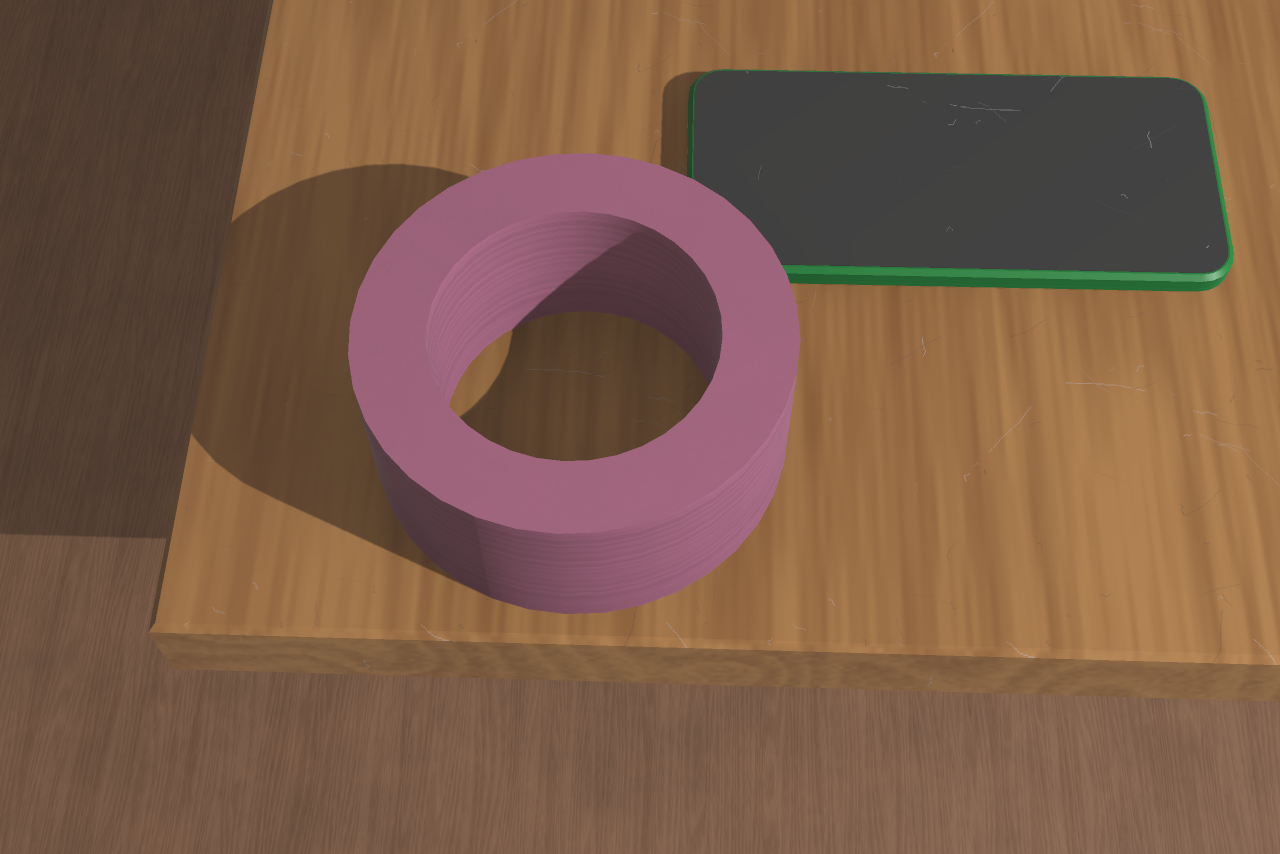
Looking at this photo, would you say the spot at (745, 733) is nearer to the camera than the phone at (968, 177)? Return a boolean.

false

Let me check the distance from the phone at (968, 177) to the spot at (745, 733).

72.2 centimetres

Estimate depth: the spot at (227, 187).

140.6 centimetres

depth from camera for the spot at (670, 333)

48.6 centimetres

Order the spot at (804, 75) and the spot at (715, 228) by distance to the camera: which is closest?

the spot at (715, 228)

What's the distance from my viewpoint to the spot at (734, 469)?

41.2 centimetres

what's the real distance the spot at (715, 228) to the spot at (670, 333)

4.7 centimetres

For this image, determine the depth of the spot at (1154, 556).

45.3 centimetres

